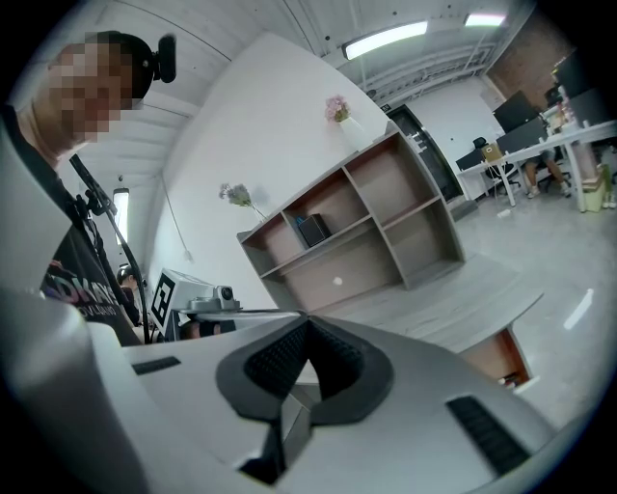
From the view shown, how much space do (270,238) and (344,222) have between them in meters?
0.39

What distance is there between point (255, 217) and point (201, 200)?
0.58 m

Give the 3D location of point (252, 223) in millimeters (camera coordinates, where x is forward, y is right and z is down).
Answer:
(808, -326, -140)

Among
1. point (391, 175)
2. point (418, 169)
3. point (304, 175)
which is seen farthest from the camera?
point (304, 175)

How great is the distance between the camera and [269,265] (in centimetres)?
75.2

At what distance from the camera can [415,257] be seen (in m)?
0.52

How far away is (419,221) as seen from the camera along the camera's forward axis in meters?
0.49

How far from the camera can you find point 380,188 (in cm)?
51.6

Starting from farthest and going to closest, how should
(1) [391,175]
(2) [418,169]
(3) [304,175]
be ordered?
(3) [304,175] → (1) [391,175] → (2) [418,169]

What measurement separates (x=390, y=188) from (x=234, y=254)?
96.1 cm

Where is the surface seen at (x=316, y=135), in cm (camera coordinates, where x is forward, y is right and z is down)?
(57.2, 3.9, -51.5)

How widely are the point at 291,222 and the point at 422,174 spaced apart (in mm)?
522

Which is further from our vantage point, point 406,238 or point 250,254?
point 250,254

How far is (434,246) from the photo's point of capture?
19.10 inches

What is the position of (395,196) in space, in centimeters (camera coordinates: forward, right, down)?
(50.5, 34.4, -20.1)

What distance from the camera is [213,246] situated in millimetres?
991

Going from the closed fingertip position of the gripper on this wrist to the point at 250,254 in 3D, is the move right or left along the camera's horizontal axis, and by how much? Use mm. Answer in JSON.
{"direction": "left", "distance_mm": 284}

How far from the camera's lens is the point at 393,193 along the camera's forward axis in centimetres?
50.5

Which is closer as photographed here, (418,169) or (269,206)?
(418,169)

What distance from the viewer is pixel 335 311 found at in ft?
2.10

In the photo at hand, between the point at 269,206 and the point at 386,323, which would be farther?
the point at 269,206

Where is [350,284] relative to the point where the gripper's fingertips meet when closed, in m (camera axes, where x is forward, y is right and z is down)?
(0.563, 0.209, 0.123)

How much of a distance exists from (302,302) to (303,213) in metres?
0.49

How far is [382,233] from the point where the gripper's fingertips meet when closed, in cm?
45.3

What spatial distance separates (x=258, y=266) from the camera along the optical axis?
70.7 centimetres

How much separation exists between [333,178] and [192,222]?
119.8 centimetres

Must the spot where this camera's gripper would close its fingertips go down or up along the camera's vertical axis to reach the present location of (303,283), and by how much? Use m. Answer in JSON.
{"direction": "down", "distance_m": 0.137}
